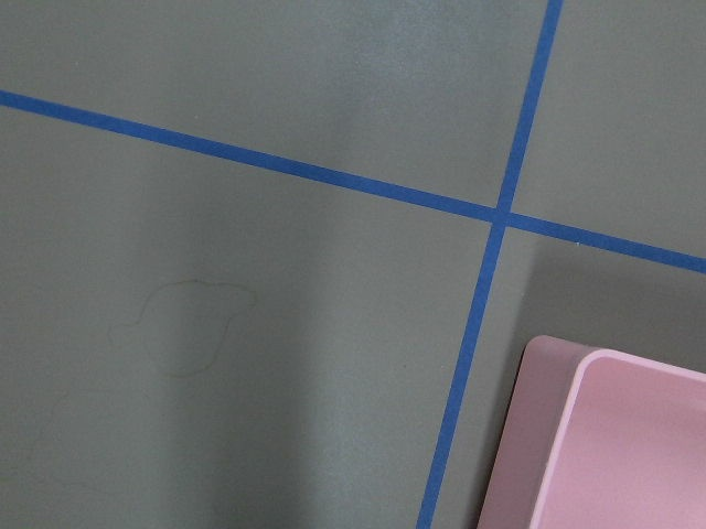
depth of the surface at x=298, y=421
Approximately 36.2 cm.
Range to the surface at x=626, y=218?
Around 35.8 cm.
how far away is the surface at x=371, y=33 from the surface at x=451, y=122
Close to 8.3 cm.
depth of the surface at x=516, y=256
35.8 cm.
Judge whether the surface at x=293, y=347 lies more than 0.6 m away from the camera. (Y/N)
N
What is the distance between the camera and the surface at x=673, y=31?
Depth: 35.4 cm.
